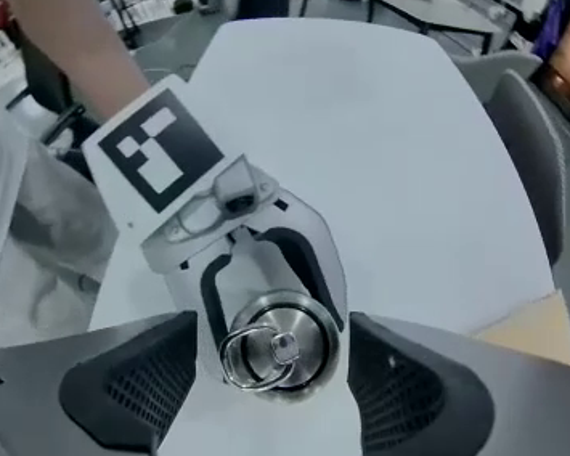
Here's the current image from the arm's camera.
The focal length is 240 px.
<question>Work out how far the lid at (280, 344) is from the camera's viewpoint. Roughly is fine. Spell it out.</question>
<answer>Eleven centimetres</answer>
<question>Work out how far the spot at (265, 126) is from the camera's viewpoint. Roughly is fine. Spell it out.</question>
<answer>Thirty-four centimetres</answer>
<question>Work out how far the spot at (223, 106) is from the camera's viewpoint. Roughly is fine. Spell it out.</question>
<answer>Thirty-five centimetres</answer>
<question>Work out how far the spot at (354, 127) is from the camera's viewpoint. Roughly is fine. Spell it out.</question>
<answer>Thirty-four centimetres</answer>
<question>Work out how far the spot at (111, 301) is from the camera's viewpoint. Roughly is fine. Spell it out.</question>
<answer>Twenty-two centimetres</answer>
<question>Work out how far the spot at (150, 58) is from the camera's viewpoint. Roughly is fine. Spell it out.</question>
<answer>One hundred sixty-one centimetres</answer>
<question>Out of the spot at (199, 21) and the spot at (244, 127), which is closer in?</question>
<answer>The spot at (244, 127)</answer>
